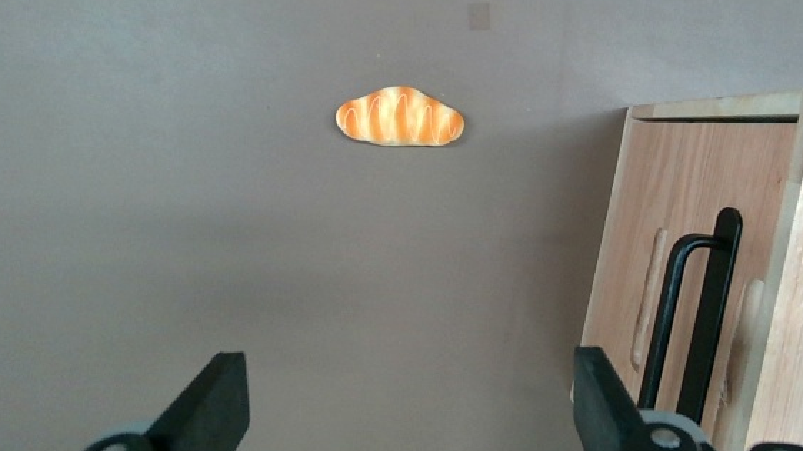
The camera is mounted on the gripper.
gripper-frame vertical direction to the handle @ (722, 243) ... down
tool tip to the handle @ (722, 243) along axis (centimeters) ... 18.4
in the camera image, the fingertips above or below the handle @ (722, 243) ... below
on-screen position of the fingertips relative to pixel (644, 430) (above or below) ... above
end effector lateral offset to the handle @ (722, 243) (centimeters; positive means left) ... -18.7
